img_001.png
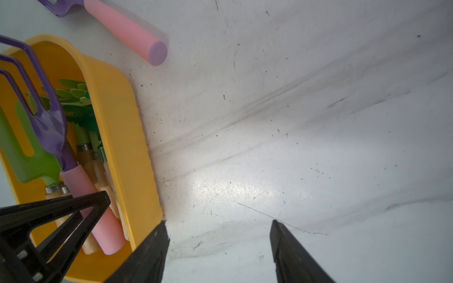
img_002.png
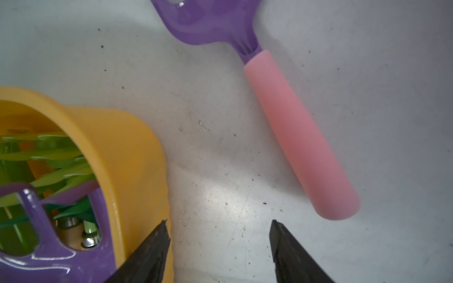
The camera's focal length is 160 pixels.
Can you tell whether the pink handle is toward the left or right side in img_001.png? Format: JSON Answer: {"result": "left"}
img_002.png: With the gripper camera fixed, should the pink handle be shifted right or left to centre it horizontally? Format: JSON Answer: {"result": "left"}
